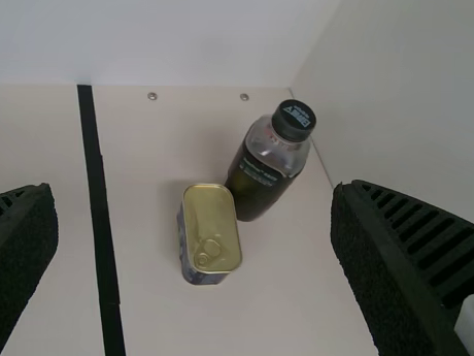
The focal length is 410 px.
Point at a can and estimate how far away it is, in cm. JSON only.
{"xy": [209, 248], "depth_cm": 40.9}
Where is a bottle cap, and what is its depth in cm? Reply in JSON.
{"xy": [295, 119], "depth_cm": 37.6}
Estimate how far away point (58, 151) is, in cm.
47.2
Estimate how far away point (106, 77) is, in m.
0.539
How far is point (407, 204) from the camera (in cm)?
9.5
